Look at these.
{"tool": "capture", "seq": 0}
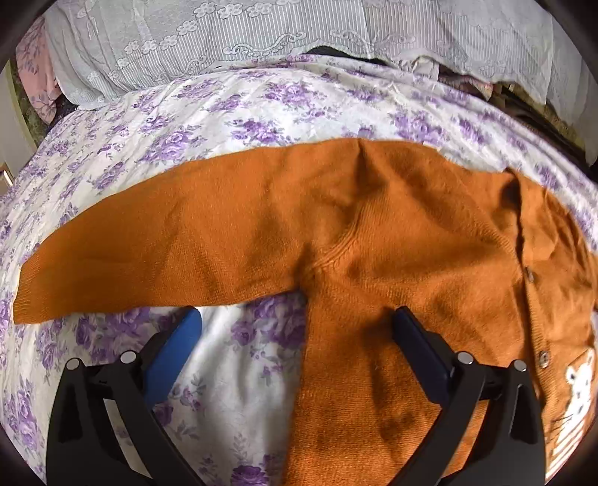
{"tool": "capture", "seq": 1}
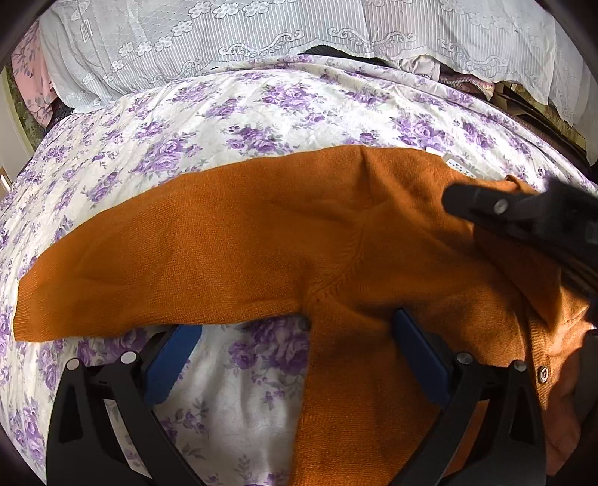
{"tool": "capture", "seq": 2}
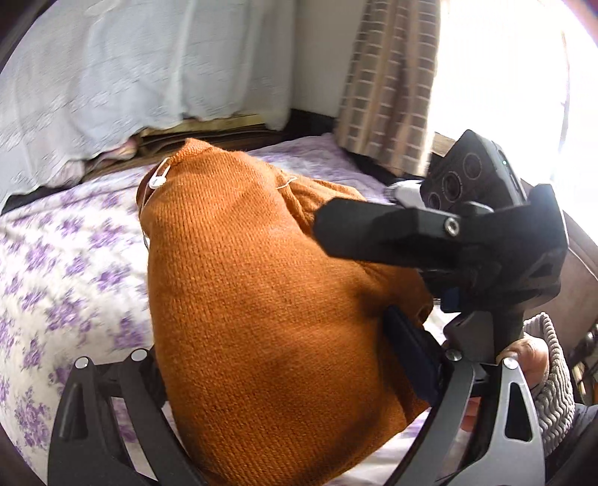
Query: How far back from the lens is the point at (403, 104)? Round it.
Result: Roughly 50 centimetres
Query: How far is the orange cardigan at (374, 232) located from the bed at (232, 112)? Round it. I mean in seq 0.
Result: Roughly 19 centimetres
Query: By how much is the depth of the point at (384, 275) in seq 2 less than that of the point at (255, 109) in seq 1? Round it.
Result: 11 centimetres
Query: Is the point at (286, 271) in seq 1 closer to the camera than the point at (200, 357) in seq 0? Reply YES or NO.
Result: NO
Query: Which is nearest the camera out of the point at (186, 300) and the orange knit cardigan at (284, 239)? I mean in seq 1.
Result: The point at (186, 300)
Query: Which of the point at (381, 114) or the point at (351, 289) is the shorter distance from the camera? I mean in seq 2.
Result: The point at (351, 289)
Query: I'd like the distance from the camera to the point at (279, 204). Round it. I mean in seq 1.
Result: Roughly 15 centimetres
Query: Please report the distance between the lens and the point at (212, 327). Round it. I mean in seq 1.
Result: Roughly 11 centimetres
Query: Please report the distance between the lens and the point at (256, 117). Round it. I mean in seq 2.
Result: Roughly 70 centimetres
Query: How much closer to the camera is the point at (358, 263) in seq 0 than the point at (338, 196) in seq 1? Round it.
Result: 4 centimetres
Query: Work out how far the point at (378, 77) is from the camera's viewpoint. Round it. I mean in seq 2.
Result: Roughly 47 centimetres
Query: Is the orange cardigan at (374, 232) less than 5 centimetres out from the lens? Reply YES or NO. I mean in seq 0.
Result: NO
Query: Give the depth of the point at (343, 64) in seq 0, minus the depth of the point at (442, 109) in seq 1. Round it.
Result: 7 centimetres
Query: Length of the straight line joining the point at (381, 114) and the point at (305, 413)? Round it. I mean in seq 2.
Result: Roughly 67 centimetres
